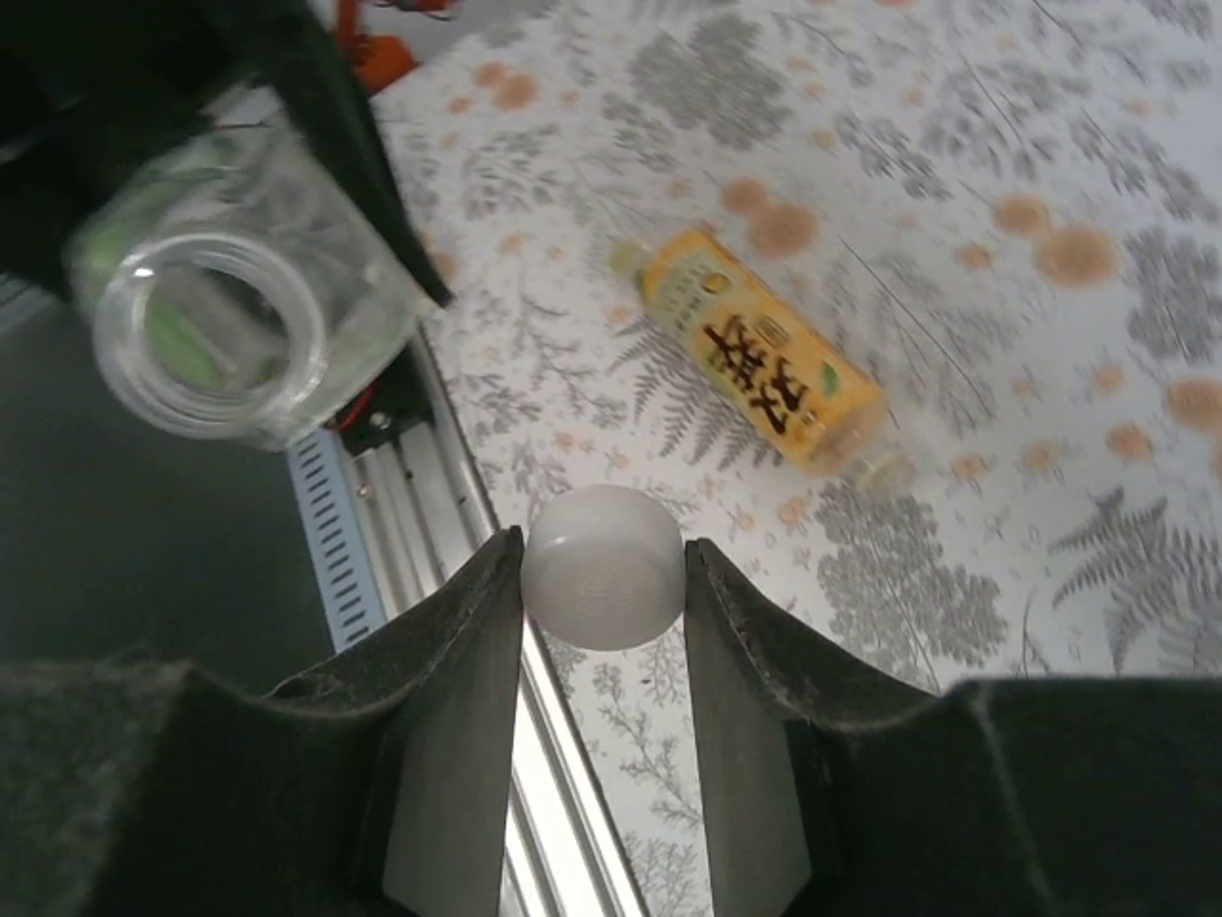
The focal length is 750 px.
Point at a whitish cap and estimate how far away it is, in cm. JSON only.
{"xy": [604, 564], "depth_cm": 13.6}
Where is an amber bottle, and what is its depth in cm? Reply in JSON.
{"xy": [760, 373], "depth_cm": 40.2}
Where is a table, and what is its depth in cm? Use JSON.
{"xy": [1070, 115], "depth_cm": 46.4}
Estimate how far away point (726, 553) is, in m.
0.433
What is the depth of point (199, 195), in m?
0.143
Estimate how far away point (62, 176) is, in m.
0.194
